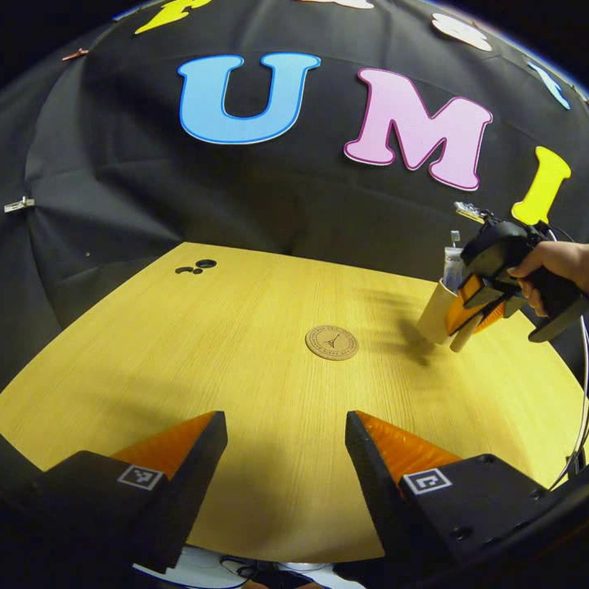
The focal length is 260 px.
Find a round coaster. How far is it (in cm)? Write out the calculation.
Position in the image: (330, 340)
Edge pixels: (306, 342), (357, 342)
Size in pixels = 357 - 306 = 51 px
Real size ≈ 8.6 cm
Distance from the camera = focal length · real size / size in pixels = 260 · 8.6 / 51 = 43.8 cm
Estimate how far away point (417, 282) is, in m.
0.693
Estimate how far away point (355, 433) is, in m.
0.124
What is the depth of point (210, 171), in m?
0.547
